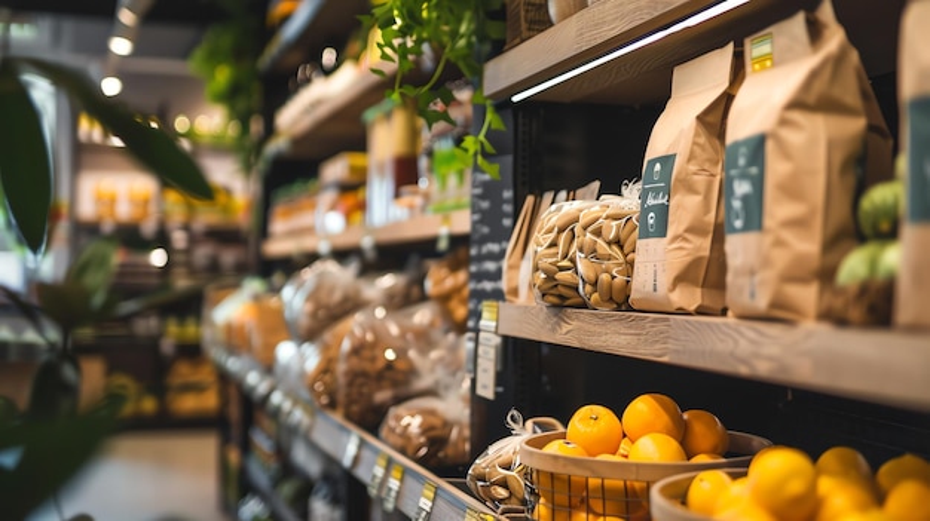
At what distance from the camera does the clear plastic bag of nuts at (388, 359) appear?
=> I'd estimate 2.54 metres.
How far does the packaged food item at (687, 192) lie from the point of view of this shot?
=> The packaged food item at (687, 192) sits about 1.46 metres away.
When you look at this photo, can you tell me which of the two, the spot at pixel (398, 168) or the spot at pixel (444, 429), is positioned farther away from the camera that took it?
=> I think the spot at pixel (398, 168).
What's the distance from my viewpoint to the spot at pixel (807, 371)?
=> That's 1.21 metres.
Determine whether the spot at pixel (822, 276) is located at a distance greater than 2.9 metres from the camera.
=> No
